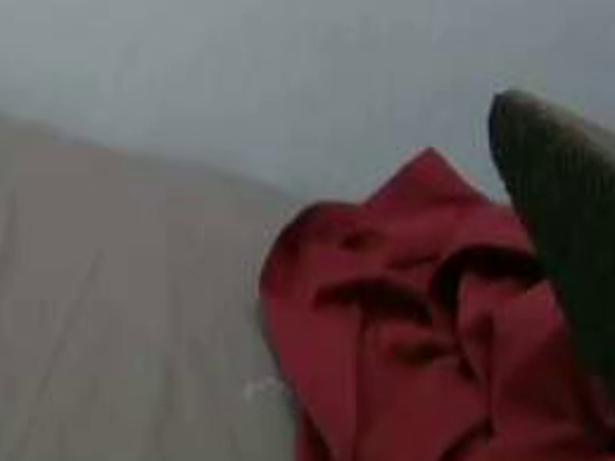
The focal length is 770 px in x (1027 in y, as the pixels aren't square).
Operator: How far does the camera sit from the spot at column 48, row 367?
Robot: 460 mm
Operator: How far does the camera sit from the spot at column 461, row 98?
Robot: 754 mm
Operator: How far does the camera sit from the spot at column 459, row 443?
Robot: 458 mm
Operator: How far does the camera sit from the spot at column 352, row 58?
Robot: 737 mm
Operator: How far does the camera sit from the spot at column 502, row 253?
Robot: 543 mm
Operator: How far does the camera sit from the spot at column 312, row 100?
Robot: 750 mm
